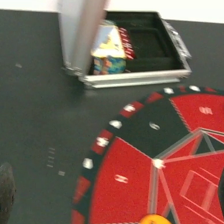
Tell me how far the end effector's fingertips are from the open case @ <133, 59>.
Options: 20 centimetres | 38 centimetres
38 centimetres
